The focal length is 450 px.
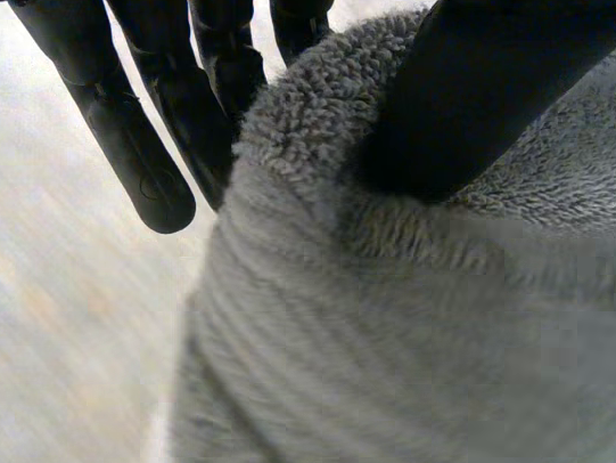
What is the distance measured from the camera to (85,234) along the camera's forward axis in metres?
0.53

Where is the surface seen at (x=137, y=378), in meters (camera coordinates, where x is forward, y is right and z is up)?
(0.512, -0.199, -0.170)

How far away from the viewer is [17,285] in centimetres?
49.8

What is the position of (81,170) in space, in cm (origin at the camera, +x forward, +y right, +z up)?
(54.1, -28.2, 7.6)

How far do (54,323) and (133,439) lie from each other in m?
0.16

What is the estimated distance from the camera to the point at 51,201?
0.53m

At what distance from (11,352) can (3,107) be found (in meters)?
0.30

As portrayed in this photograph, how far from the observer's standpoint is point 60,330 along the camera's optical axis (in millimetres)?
501

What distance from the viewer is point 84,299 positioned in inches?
20.22

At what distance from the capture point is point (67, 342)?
501 mm

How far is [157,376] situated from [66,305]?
0.444 feet

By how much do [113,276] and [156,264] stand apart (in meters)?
0.05

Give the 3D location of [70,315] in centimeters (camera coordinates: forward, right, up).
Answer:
(50.7, -27.7, -9.8)

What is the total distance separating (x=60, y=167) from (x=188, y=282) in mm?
213

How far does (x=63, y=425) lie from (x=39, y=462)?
42 mm

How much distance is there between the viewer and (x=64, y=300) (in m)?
0.51

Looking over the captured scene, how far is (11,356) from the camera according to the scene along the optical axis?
48.4cm

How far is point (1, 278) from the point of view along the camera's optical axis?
495 millimetres
